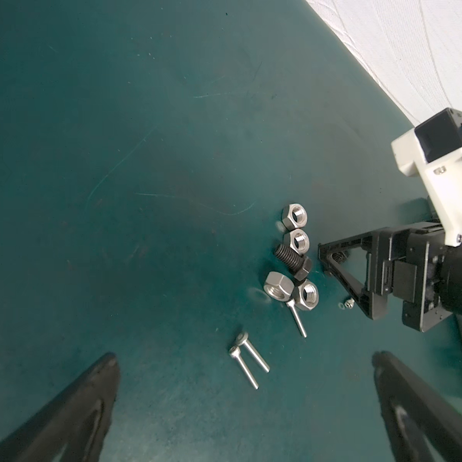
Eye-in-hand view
> Q: how far are the fingertips from the silver bolt located at (x=235, y=349)? Round it.
11 centimetres
